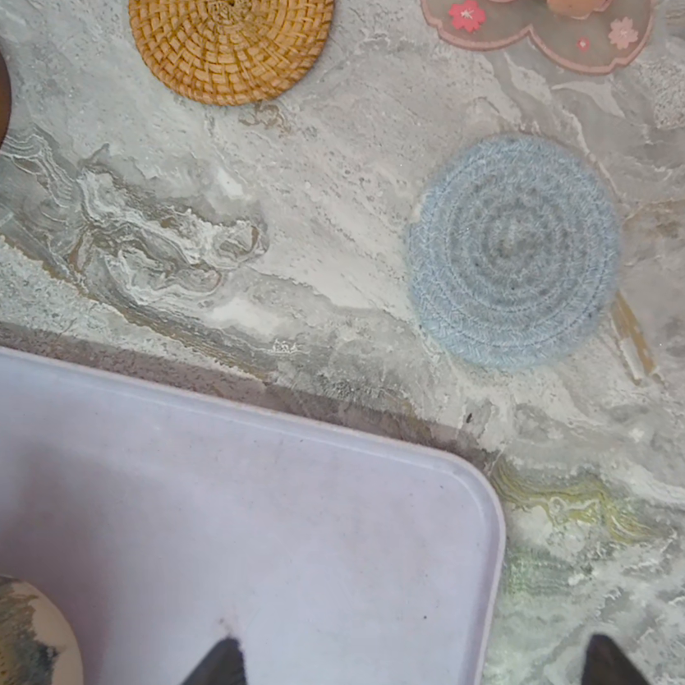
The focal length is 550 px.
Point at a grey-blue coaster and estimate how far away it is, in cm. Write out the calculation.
Location: (512, 244)
Endpoints: (513, 135), (513, 370)
Apparent size = 370 − 135 = 235 px
Physical size ≈ 10.8 cm
Depth = focal length × physical size ÷ apparent size = 550 × 10.8 ÷ 235 = 25.3 cm
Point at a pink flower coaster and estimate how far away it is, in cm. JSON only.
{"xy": [479, 11], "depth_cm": 28.6}
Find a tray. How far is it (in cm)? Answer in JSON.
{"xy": [194, 517], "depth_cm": 26.2}
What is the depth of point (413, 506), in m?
0.259
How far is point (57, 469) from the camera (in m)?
0.266
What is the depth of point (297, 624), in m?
0.256
